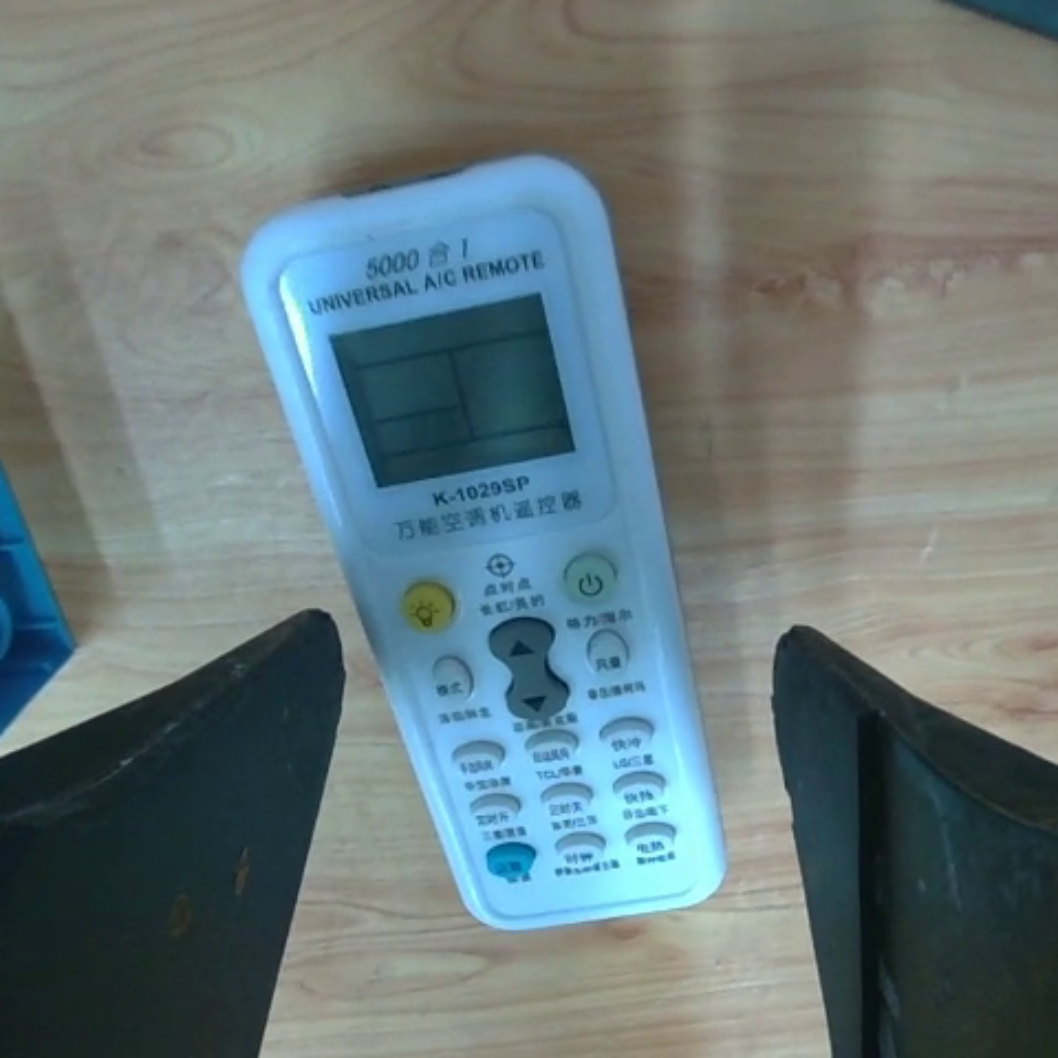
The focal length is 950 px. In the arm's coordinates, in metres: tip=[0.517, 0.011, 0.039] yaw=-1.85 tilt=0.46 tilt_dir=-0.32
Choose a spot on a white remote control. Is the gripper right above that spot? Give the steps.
White remote control: at (433, 296)
Going straight down, the gripper lands at: (552, 637)
Error right in the image ≈ -0.014 m
Error up in the image ≈ 0.054 m
Image right, in the arm's axes = (cos(yaw), sin(yaw)) = (cos(-1.85), sin(-1.85)) = (-0.276, -0.961)
Image up, in the arm's axes = (-sin(yaw), cos(yaw)) = (0.961, -0.276)
Move = error right * image right + error up * image up = -0.014 * (-0.276, -0.961) + 0.054 * (0.961, -0.276) = (0.056, -0.001) m
Goal = tip + move = (0.517, 0.011) + (0.056, -0.001) = (0.573, 0.010) m
Distance to move = sqrt(0.056^2 + (-0.001)^2) = 0.056 m
Lined up (within 0.02 m)? 0.056 >= 0.02, so no
